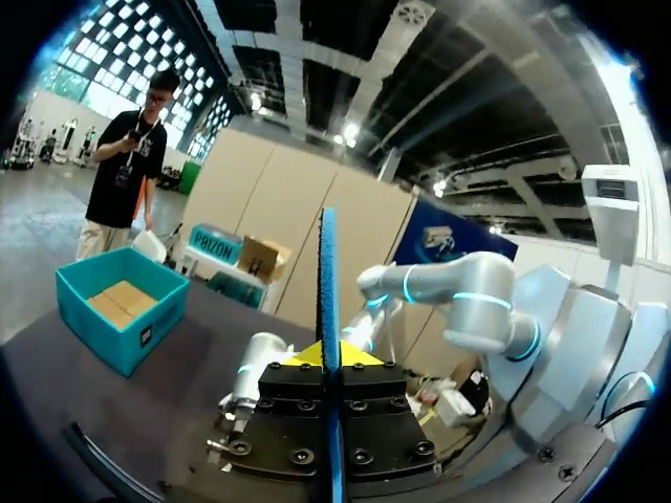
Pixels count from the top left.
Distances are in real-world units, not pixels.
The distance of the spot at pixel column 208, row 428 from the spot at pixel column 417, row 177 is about 833 cm.
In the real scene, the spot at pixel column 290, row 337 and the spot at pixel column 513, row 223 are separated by 851 cm, point to point.
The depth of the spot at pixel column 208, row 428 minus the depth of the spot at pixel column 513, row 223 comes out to -567 cm.
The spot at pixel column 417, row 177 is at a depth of 724 cm.
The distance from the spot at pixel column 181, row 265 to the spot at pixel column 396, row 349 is 236 cm.
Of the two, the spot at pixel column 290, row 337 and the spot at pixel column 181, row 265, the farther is the spot at pixel column 181, row 265.
